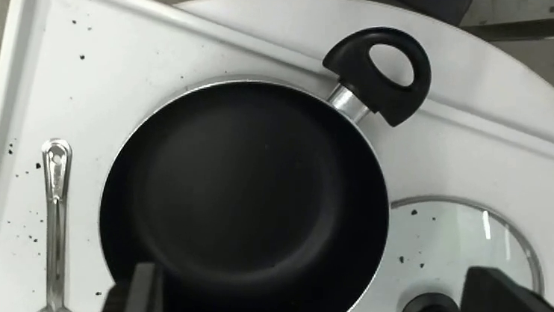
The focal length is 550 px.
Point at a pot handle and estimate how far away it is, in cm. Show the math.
Location: (393, 99)
Endpoints: (348, 36), (423, 101)
Apparent span = sqrt((423 - 348)**2 + (101 - 36)**2) = 99 px
Real span ~ 8.0 cm
Distance from the camera = focal length * real span / apparent span = 550 * 8.0 / 99 = 44.4 cm
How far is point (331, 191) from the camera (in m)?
0.564
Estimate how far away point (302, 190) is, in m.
0.569
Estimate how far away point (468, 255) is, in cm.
58.3
